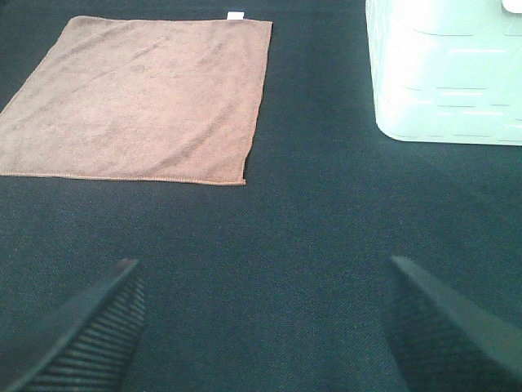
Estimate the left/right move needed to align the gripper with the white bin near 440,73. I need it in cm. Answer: 17.6 centimeters right.
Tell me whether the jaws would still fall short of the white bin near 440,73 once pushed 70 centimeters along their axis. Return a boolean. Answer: False
